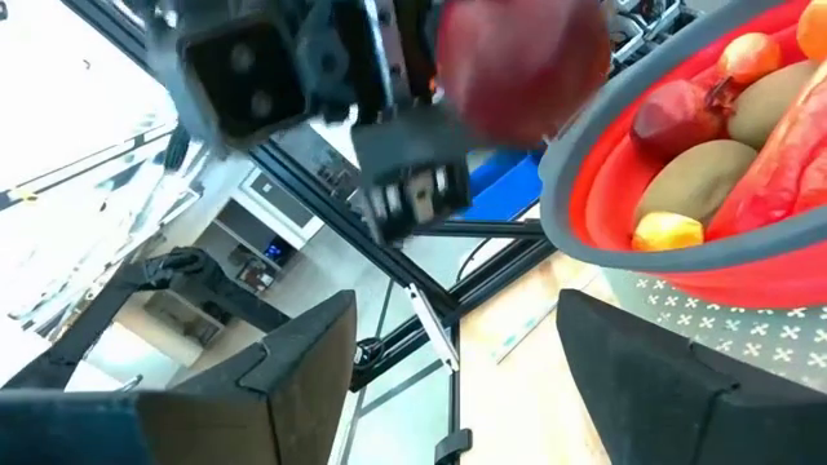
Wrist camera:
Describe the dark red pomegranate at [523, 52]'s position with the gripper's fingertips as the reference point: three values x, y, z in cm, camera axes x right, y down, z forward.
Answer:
(1.6, -6.3, -0.8)
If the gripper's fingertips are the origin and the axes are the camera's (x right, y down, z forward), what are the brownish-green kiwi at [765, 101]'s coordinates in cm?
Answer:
(16.4, -8.5, 9.6)
